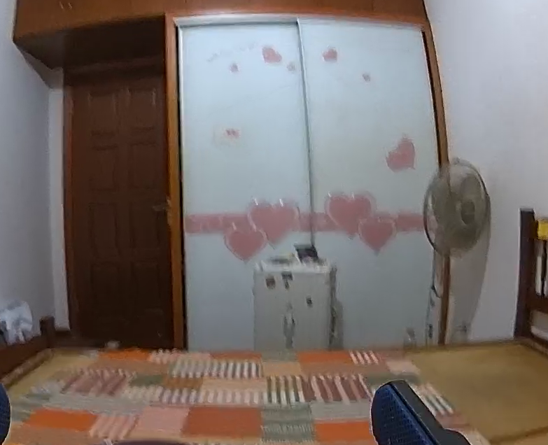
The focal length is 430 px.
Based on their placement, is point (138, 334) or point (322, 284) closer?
point (322, 284)

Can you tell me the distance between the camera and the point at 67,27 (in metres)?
2.240

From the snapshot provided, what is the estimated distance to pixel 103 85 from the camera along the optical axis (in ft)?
9.474

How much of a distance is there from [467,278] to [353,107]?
3.598 feet

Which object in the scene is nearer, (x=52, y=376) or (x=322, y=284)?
(x=52, y=376)

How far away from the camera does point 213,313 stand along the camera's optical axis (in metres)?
2.309

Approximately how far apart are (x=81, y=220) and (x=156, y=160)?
0.687m

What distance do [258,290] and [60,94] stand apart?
2.157m

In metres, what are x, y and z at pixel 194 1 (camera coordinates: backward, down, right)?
(-2.293, -1.311, -0.405)

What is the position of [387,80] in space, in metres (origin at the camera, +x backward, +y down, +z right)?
(-2.372, -0.824, 0.680)

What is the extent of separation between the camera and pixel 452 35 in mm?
2127

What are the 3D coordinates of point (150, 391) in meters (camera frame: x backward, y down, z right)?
(-1.097, 0.467, -0.331)

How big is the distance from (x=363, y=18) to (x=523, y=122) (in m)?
1.193

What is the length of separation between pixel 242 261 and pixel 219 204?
12.98 inches

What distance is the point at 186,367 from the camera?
1310 mm

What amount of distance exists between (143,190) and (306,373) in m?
1.997

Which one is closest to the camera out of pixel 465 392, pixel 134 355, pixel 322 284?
pixel 465 392

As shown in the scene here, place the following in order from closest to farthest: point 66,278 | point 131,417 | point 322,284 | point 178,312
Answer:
point 131,417, point 322,284, point 178,312, point 66,278

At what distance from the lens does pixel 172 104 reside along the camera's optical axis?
2.285 meters

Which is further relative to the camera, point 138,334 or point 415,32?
point 138,334

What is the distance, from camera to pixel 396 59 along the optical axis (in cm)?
238.0

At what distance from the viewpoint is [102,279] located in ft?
9.370

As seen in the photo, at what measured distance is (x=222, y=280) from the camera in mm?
2320
